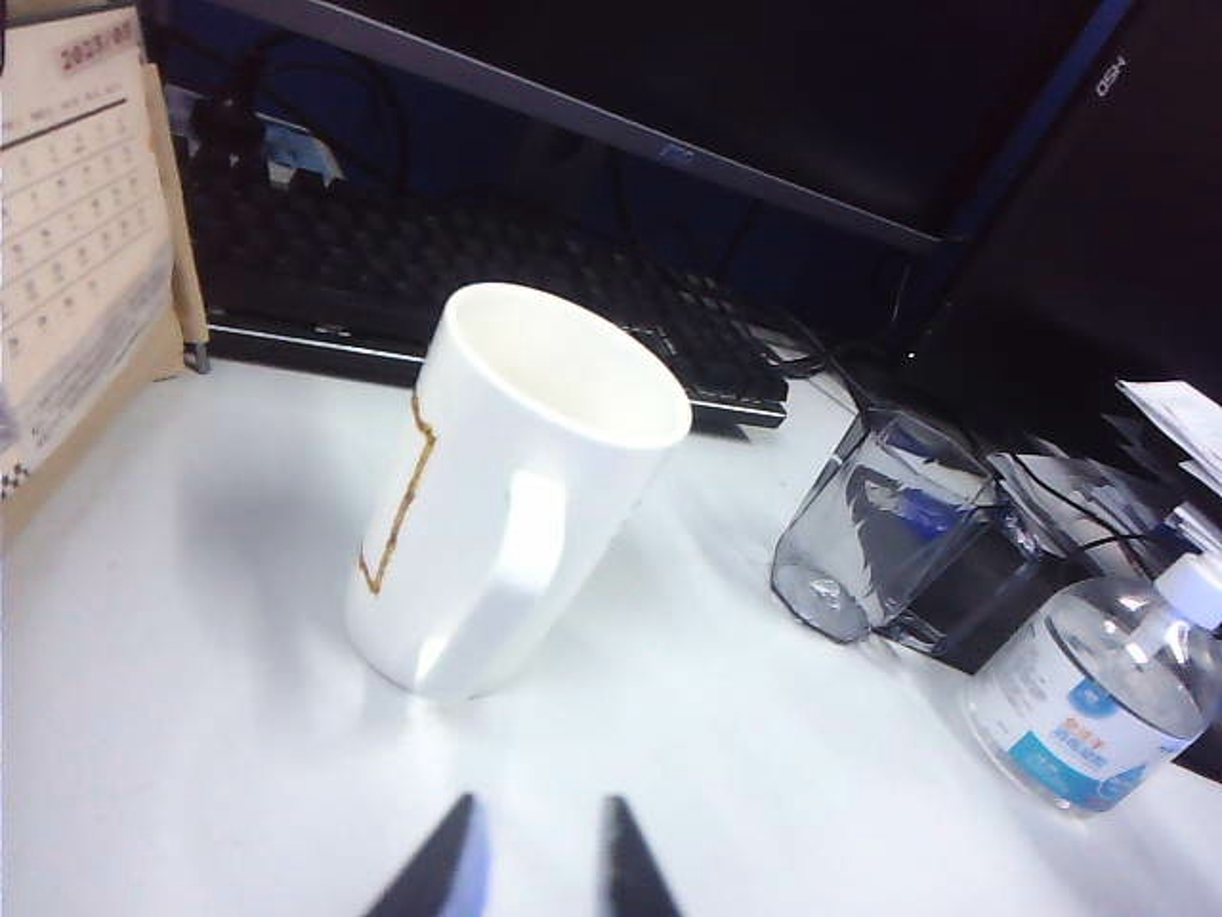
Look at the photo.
the handle at pixel (455,658) camera range	0.247m.
the white ceramic cup at pixel (548,419) tip-to-tip length	0.139m.
the white ceramic cup at pixel (548,419) breadth	0.070m.
